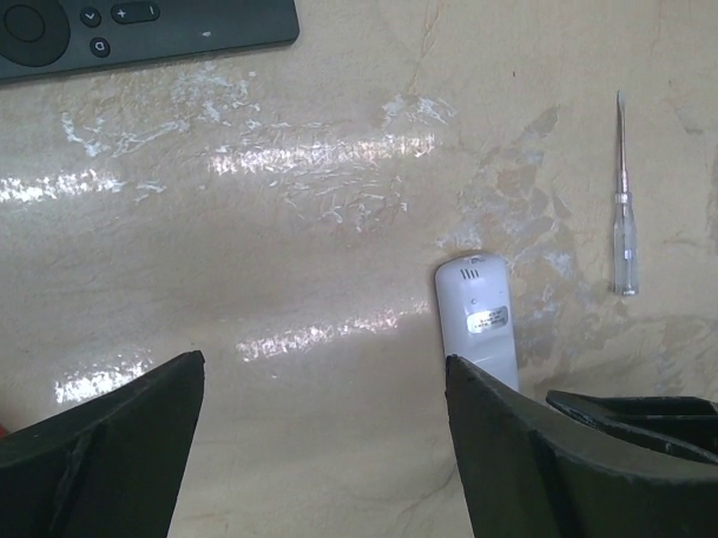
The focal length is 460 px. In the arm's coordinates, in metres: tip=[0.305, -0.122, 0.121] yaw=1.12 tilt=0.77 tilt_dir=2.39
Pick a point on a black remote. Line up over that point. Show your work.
Black remote: at (17, 40)
Going straight down, the gripper lands at: (274, 309)
Gap right in the image ≈ -0.108 m
Gap up in the image ≈ 0.119 m
Image right, in the arm's axes = (cos(yaw), sin(yaw)) = (cos(1.12), sin(1.12)) = (0.436, 0.900)
Image up, in the arm's axes = (-sin(yaw), cos(yaw)) = (-0.900, 0.436)
Move = gap right · image right + gap up · image up = -0.108 · (0.436, 0.900) + 0.119 · (-0.900, 0.436) = (-0.154, -0.045) m
New position = tip + move = (0.305, -0.122) + (-0.154, -0.045) = (0.151, -0.167) m
Distance to move = √((-0.154)² + (-0.045)²) = 0.160 m
Already lined up (within 0.02 m)? 0.160 ≥ 0.02, so no
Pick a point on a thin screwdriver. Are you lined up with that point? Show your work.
Thin screwdriver: at (625, 229)
Going straight down, the gripper lands at: (274, 309)
Gap right in the image ≈ 0.239 m
Gap up in the image ≈ 0.047 m
Image right, in the arm's axes = (cos(yaw), sin(yaw)) = (cos(1.12), sin(1.12)) = (0.436, 0.900)
Image up, in the arm's axes = (-sin(yaw), cos(yaw)) = (-0.900, 0.436)
Move = gap right · image right + gap up · image up = 0.239 · (0.436, 0.900) + 0.047 · (-0.900, 0.436) = (0.062, 0.236) m
New position = tip + move = (0.305, -0.122) + (0.062, 0.236) = (0.367, 0.114) m
Distance to move = √(0.062² + 0.236²) = 0.244 m
Lined up (within 0.02 m)? 0.244 ≥ 0.02, so no
